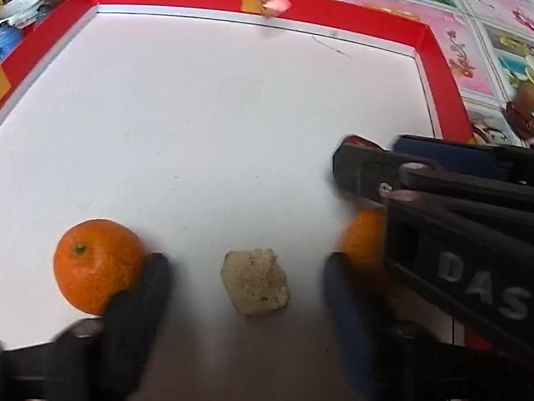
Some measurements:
Which side is the red-rimmed white tray at [167, 111] on compared to the pale beige chunk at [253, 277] in the image, right or left? Answer: left
Is the width of the pale beige chunk shorter than 8 millimetres? Answer: nope
Image-space vertical direction of the pale beige chunk relative to the red-rimmed white tray at [167, 111]: up or down? Answer: down
